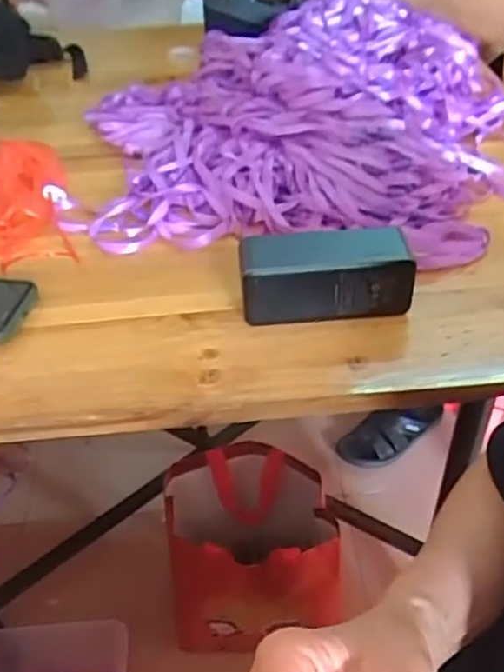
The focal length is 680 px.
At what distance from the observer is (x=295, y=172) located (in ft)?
2.148

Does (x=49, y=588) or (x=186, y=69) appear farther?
(x=49, y=588)

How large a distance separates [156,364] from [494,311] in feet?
0.876

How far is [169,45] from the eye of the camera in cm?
102.5

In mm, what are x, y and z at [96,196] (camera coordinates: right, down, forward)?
(-159, -143, 707)

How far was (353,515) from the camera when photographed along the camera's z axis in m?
1.034

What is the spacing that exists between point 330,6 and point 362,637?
84.6 cm

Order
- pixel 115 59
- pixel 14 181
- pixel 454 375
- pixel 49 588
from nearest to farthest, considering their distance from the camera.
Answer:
pixel 454 375
pixel 14 181
pixel 115 59
pixel 49 588

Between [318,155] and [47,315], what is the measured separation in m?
0.294

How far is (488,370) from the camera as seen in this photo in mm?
482

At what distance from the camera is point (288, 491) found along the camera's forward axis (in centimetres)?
107.5

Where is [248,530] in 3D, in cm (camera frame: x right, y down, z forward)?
(-0.6, 31.9, 110.0)

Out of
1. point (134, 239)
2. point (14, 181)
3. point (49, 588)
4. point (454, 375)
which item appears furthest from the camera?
point (49, 588)

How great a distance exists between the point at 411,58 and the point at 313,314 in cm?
46.0

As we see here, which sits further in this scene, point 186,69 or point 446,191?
point 186,69

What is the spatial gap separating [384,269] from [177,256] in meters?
0.200

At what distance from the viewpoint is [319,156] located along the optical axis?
2.140 feet

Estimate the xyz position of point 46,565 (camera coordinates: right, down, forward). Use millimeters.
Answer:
(-324, 362, 1059)

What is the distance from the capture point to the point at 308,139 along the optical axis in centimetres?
66.9

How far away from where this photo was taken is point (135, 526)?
1243 millimetres

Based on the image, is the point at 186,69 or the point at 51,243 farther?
the point at 186,69

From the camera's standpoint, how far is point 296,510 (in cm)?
109.7

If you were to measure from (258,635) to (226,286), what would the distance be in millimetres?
668
